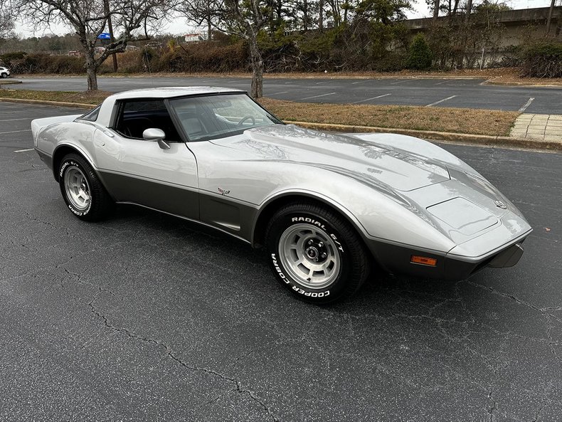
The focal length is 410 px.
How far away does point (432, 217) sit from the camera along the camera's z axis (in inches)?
94.1

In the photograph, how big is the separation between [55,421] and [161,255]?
68.0 inches

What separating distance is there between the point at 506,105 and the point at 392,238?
11.5 meters

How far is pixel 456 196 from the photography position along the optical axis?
271 cm

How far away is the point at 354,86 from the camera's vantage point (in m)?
19.6

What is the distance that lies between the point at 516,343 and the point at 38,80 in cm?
3900

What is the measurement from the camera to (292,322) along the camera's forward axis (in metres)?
2.59

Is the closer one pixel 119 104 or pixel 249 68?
pixel 119 104

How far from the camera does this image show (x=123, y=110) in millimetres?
3879

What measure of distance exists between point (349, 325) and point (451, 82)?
68.9 ft

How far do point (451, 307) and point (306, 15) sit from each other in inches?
1379

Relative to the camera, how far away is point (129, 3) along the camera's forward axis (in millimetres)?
14898

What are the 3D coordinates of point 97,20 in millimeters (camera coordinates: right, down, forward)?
(-6714, -6960, 14961)

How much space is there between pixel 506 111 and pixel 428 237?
9736mm

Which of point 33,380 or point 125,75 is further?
point 125,75

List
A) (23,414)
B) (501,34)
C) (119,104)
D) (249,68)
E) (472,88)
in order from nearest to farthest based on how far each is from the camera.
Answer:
1. (23,414)
2. (119,104)
3. (472,88)
4. (501,34)
5. (249,68)

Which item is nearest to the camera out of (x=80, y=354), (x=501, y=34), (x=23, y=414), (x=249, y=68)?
(x=23, y=414)

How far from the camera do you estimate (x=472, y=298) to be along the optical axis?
9.25ft

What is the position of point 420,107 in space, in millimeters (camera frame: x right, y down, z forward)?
(3696, -2728, 10836)

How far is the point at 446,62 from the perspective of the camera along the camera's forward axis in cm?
2730

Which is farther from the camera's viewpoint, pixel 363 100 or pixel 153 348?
pixel 363 100

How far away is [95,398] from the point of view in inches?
79.6

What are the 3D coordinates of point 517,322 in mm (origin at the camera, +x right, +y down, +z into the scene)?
(1470, 694, 2547)
